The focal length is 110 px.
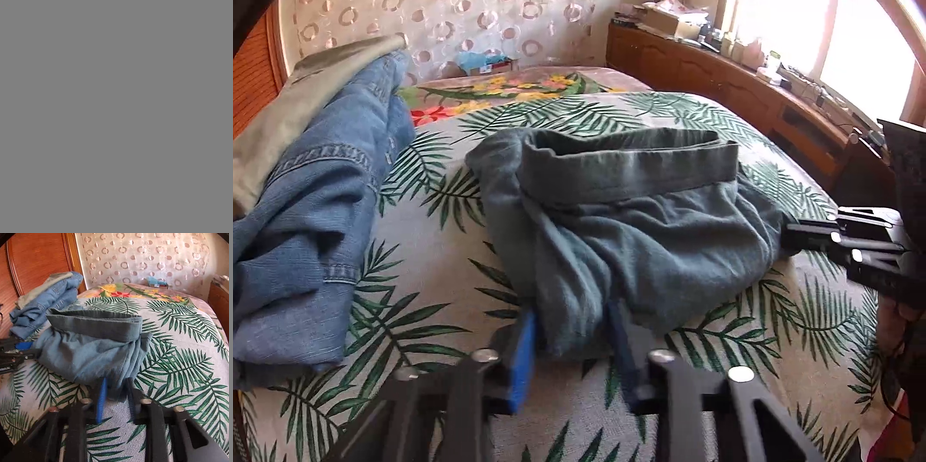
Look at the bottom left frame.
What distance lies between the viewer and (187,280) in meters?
1.25

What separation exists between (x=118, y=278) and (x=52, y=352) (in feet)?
6.74

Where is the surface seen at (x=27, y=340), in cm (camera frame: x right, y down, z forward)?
(-25.7, -2.5, 24.8)

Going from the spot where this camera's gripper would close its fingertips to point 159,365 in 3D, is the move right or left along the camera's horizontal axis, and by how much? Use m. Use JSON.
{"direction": "right", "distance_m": 0.062}

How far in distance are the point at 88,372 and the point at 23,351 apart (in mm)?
131

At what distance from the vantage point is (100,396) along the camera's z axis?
0.273 ft

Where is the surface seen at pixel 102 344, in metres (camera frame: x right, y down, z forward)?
(-0.019, -0.005, 0.164)

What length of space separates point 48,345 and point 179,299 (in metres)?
1.19

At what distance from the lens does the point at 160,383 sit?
127 mm

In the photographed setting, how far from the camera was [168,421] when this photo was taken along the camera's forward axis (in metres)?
0.06

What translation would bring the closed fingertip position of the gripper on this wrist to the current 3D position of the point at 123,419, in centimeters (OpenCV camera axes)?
(0.8, 3.5, -2.7)

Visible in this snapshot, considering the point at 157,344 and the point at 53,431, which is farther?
the point at 157,344

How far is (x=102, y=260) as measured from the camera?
154.7 cm

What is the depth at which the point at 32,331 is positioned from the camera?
268 millimetres

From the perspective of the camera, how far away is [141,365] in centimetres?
15.0

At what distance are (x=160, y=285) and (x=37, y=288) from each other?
5.706ft

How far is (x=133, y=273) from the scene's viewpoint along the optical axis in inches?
62.54

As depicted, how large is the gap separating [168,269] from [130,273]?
681mm

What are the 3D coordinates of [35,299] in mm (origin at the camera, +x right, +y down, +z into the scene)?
(-241, -152, 245)

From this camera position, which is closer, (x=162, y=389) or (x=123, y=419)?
(x=123, y=419)

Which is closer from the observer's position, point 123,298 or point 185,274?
point 123,298

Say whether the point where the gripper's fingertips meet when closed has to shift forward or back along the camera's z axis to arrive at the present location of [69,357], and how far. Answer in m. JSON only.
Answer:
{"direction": "forward", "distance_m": 0.026}

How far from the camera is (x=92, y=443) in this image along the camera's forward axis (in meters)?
0.08

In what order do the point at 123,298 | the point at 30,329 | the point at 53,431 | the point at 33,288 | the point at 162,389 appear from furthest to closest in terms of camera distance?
1. the point at 33,288
2. the point at 123,298
3. the point at 30,329
4. the point at 162,389
5. the point at 53,431

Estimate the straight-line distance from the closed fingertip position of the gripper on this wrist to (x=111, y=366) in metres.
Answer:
0.02

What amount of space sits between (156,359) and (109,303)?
0.23 m

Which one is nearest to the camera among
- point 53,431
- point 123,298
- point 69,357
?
point 53,431
